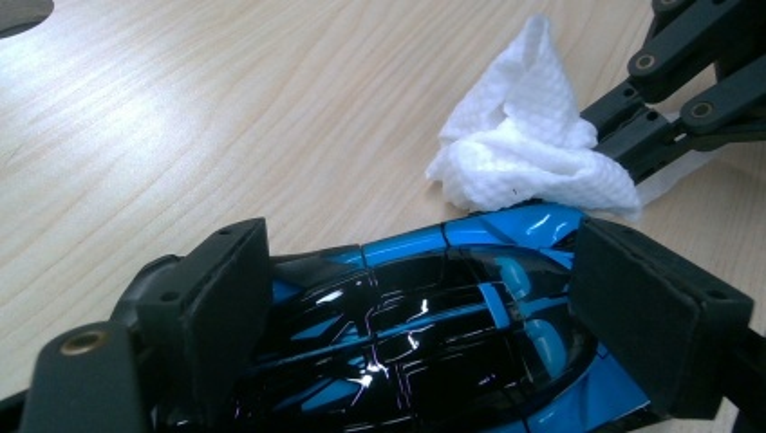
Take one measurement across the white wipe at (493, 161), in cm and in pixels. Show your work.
Real size ~ 4.8 cm
Edge pixels: (442, 189), (578, 118)
Apparent size = sqrt((578 - 442)**2 + (189 - 118)**2) = 153 px
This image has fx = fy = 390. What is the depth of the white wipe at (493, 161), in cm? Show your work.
Distance = focal length * real size / apparent size = 390 * 4.8 / 153 = 12.2 cm
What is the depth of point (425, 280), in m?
0.09
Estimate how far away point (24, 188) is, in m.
0.15
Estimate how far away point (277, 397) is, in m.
0.08
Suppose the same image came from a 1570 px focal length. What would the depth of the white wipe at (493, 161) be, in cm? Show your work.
Distance = focal length * real size / apparent size = 1570 * 4.8 / 153 = 49.3 cm
